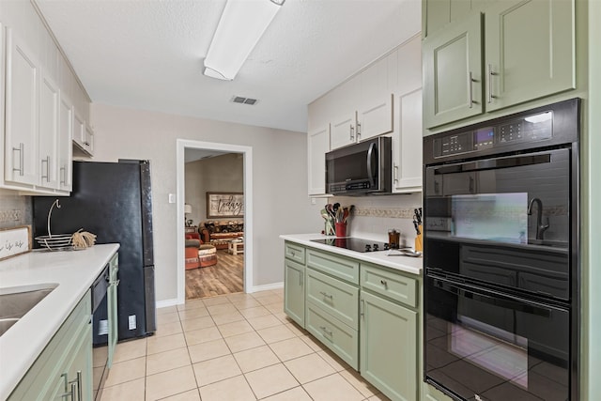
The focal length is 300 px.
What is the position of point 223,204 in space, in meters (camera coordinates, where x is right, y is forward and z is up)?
(-2.30, 9.02, -0.11)

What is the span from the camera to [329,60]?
7.79 ft

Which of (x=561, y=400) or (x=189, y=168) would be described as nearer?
(x=561, y=400)

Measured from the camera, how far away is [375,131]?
2.36 m

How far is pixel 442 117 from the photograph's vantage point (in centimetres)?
141

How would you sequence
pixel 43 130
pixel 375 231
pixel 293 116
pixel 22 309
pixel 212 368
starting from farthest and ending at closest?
pixel 293 116 → pixel 375 231 → pixel 212 368 → pixel 43 130 → pixel 22 309

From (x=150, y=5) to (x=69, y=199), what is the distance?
1.77m

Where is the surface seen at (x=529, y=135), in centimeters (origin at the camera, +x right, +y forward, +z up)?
(83, 109, 23)

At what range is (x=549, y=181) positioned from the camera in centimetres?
103

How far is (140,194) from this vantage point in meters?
2.75

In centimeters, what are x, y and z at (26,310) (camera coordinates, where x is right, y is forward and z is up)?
(-121, 133, -49)

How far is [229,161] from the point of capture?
30.5 feet

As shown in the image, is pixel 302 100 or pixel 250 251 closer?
pixel 302 100

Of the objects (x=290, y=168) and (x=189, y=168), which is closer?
(x=290, y=168)

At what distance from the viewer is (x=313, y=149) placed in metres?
3.20

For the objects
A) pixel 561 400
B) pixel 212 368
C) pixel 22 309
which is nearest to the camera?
pixel 561 400

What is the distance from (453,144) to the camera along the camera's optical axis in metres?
1.36

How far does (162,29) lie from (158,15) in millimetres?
144

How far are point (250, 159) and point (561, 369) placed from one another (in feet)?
12.3

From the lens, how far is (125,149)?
351 centimetres

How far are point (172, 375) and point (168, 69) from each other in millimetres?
2401

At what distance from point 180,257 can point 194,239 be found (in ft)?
8.24

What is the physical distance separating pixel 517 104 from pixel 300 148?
3609mm
